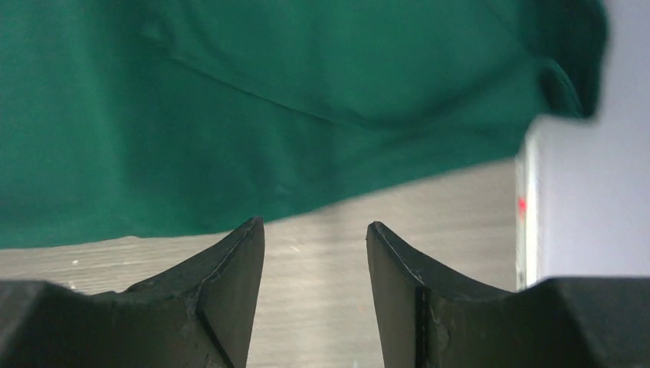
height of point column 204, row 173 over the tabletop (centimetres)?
0.0
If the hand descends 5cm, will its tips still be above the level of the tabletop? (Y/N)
Y.
